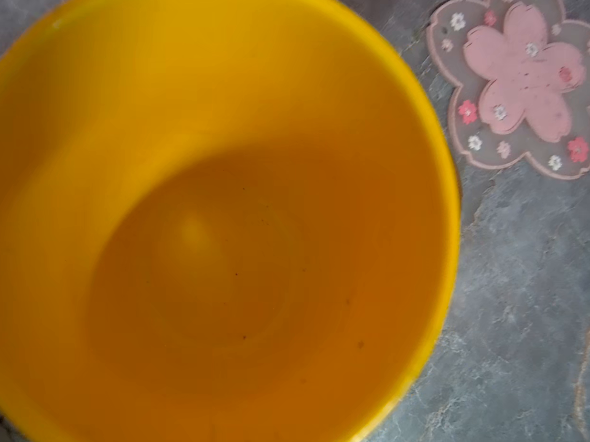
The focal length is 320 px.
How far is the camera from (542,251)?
10.45 inches

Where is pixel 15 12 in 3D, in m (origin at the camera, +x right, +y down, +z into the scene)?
(-0.170, -0.120, 0.174)

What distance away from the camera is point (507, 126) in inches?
10.54

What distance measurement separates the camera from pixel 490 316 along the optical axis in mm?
246

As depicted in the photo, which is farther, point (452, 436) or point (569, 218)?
point (569, 218)

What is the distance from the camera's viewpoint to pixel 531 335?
9.99 inches

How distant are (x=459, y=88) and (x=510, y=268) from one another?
0.125 metres

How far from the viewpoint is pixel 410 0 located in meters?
0.259

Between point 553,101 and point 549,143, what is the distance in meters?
0.031

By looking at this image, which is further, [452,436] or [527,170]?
[527,170]

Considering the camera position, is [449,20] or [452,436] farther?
[449,20]

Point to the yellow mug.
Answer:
(201, 228)

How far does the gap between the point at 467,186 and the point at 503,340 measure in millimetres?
101

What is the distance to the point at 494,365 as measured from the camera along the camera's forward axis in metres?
0.242

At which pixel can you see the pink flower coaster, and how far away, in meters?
(523, 73), 0.278 meters

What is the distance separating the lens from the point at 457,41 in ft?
0.868

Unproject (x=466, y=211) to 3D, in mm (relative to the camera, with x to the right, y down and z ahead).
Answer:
(116, -5, 250)

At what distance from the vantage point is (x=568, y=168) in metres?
0.280

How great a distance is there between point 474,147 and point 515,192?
0.044 metres
